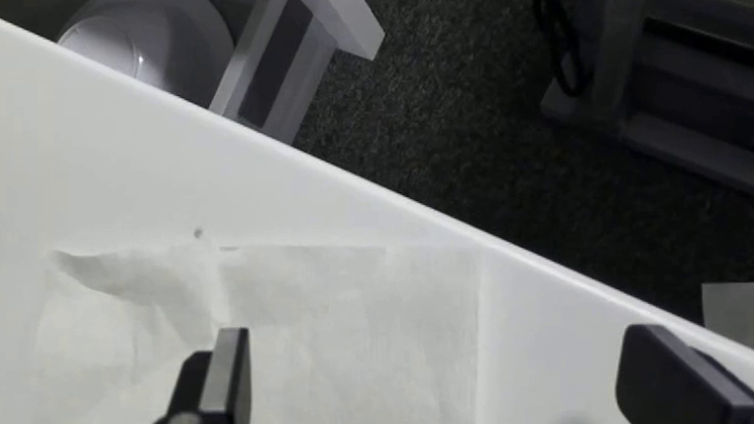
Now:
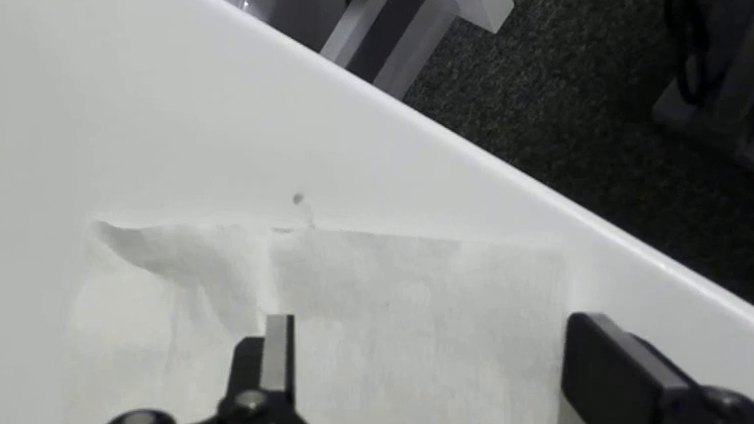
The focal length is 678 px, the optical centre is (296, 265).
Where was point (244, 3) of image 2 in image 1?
[139, 59]
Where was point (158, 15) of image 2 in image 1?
[53, 88]
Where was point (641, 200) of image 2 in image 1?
[545, 190]
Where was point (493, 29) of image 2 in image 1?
[370, 57]
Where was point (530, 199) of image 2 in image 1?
[388, 207]
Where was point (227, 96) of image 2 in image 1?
[124, 152]
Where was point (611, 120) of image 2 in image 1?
[507, 120]
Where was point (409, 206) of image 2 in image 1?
[292, 227]
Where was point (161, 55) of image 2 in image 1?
[60, 123]
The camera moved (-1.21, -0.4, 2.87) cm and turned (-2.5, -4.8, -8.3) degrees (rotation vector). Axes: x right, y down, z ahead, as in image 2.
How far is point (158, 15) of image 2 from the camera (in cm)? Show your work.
In image 1: (53, 88)
Lens distortion: small
Without the rotation = (53, 88) rotated by (2.5, 4.8, 8.3) degrees = (142, 32)
Shift in y = 32 - 15 = 17 px
Pixels from centre = 32 - 265 = -233 px
Depth = (focal length * move down - pixels from centre * move ahead) / shift = (678 * (-0.4) - (-233) * 2.87) / 17 = (-271.2 - (-668.71)) / 17 = 397.51 / 17 = 23.4 cm
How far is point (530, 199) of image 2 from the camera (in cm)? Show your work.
In image 1: (388, 207)
Lens distortion: small
Without the rotation = (388, 207) rotated by (2.5, 4.8, 8.3) degrees = (457, 194)
Shift in x = 457 - 530 = -73 px
Pixels from centre = 457 - 296 = 161 px
Depth = (focal length * move right - pixels from centre * move ahead) / shift = (678 * (-1.21) - 161 * 2.87) / (-73) = (-820.38 - 462.07) / (-73) = -1282.45 / (-73) = 17.6 cm
